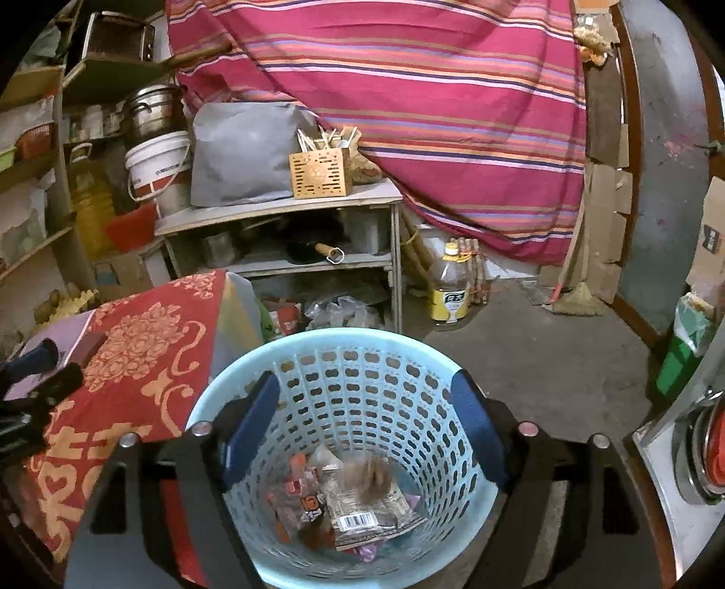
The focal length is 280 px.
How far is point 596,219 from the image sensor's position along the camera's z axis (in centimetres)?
100.2

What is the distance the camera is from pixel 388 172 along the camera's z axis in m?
0.976

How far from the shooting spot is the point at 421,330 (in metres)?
1.080

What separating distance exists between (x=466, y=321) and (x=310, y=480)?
3.219 feet

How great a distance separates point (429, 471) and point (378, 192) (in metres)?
0.669

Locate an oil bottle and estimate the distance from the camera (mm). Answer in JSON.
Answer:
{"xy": [450, 294], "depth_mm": 991}

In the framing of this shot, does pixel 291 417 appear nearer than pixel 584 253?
Yes

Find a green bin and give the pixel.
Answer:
(684, 348)

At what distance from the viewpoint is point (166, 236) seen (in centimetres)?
73.3

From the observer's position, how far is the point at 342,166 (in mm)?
659

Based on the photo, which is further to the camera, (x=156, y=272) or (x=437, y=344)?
(x=437, y=344)

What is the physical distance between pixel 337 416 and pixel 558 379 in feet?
2.804

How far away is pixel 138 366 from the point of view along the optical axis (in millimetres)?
273

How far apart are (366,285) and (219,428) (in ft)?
3.305

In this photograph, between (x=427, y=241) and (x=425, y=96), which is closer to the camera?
(x=425, y=96)

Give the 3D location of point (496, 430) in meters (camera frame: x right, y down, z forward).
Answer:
(0.042, 0.042, 0.074)

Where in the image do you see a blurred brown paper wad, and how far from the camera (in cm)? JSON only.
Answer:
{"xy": [374, 475], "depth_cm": 27.7}

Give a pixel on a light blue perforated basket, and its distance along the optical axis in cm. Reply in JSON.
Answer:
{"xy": [362, 384], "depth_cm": 31.6}

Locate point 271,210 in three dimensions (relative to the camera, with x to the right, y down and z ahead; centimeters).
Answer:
(-24.8, -23.1, 69.3)

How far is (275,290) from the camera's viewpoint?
1.047 meters

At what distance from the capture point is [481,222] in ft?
3.557
